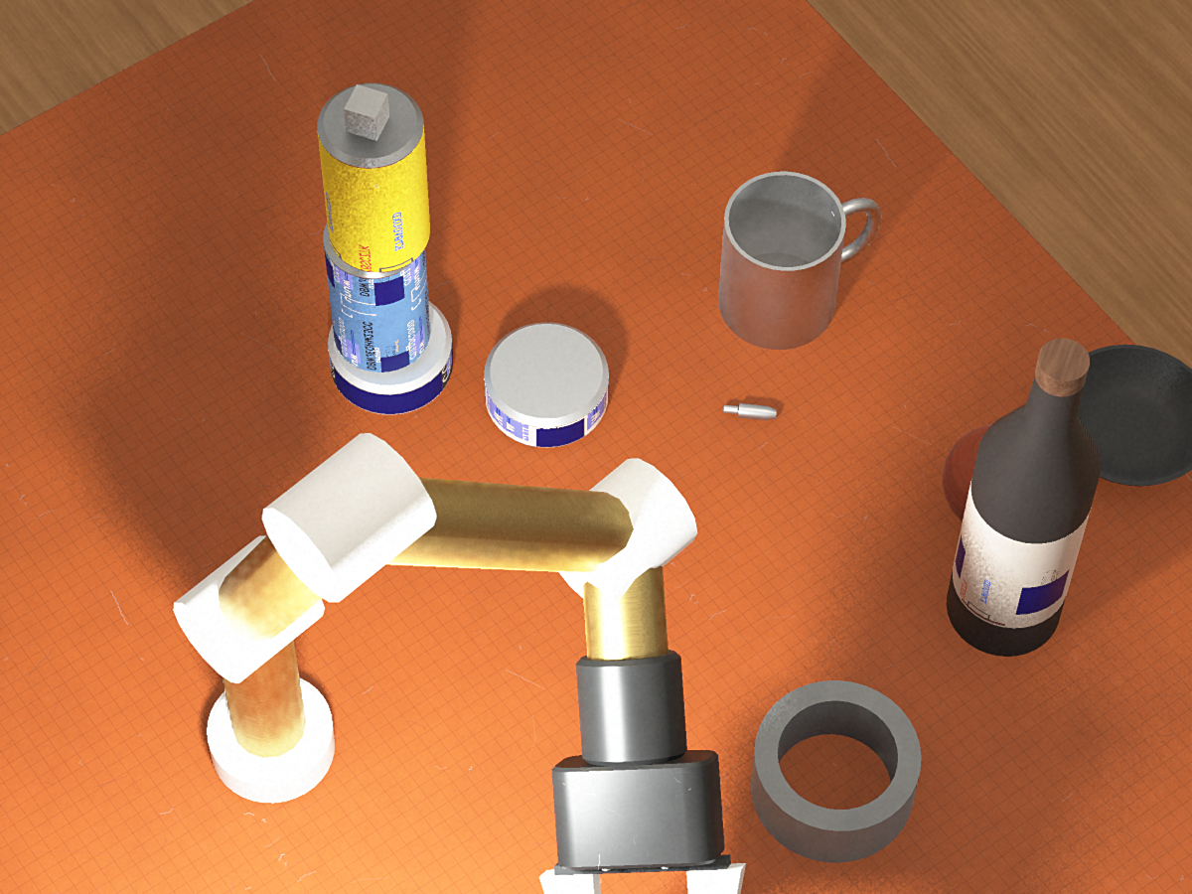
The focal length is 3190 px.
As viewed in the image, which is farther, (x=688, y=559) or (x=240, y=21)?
(x=240, y=21)

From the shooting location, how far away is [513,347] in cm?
218.4

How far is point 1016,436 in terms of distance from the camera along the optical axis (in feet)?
6.315

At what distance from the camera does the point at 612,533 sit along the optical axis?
179.2 cm

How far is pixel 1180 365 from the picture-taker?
2.192m

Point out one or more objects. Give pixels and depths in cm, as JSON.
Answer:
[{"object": "block", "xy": [367, 112], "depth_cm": 195.3}]

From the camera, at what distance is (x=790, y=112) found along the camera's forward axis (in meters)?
2.334

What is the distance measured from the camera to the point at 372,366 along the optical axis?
85.04 inches

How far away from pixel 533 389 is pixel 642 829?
44.0 centimetres

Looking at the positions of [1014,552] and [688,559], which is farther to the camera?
[688,559]

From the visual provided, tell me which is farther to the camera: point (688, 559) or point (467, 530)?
point (688, 559)

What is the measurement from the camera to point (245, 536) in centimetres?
214.4

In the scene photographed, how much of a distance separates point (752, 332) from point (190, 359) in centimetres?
39.1

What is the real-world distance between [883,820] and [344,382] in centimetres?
48.6

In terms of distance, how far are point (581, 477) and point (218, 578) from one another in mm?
363

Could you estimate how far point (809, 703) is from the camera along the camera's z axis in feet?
6.658

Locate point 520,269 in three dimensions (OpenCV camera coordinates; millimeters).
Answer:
(-54, -125, 2260)

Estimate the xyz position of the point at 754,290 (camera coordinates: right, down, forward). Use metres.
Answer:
(0.108, -0.106, 2.173)
